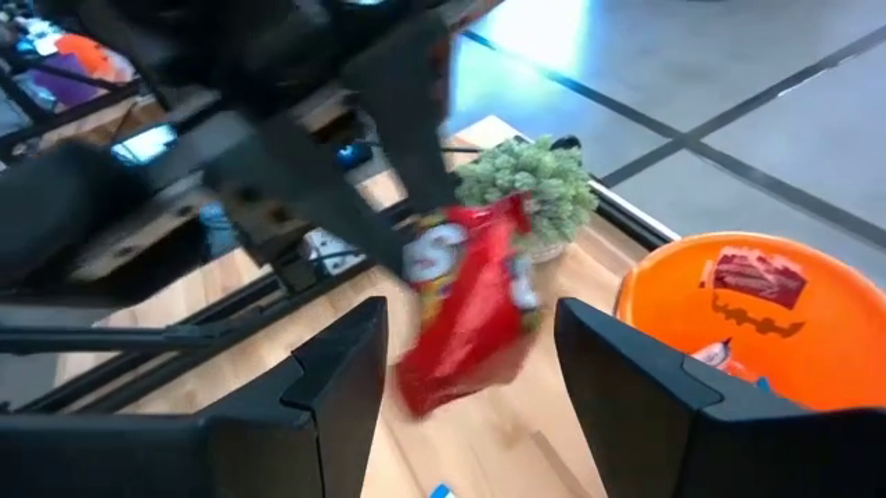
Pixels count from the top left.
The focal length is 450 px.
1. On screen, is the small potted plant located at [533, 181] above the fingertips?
Yes.
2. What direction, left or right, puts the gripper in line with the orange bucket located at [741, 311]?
Looks like right.
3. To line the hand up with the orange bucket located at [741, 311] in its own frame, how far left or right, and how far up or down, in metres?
It's 0.247 m right and 0.133 m down.
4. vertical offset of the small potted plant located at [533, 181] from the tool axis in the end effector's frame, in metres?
It's 0.045 m down.
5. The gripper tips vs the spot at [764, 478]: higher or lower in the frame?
In the frame, the gripper tips appear higher than the spot at [764, 478].
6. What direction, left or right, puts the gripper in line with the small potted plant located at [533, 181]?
Looks like right.
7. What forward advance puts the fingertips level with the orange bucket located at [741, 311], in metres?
It's 0.244 m.
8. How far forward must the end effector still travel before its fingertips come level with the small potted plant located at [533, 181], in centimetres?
Looks like 35.6 cm.
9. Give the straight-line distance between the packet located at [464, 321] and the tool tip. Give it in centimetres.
Looks like 1.6 cm.
